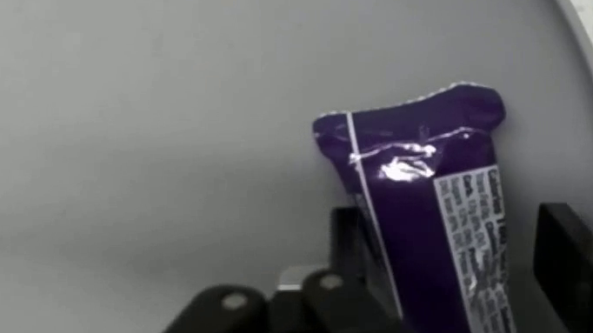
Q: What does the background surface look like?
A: It is a plain, smooth grey surface.
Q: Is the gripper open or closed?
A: The gripper is open, with its black fingers spread apart.
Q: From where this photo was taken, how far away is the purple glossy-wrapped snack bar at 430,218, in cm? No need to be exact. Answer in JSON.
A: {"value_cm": 16}
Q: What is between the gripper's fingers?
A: A shiny purple wrapped bar is between the two black fingers.
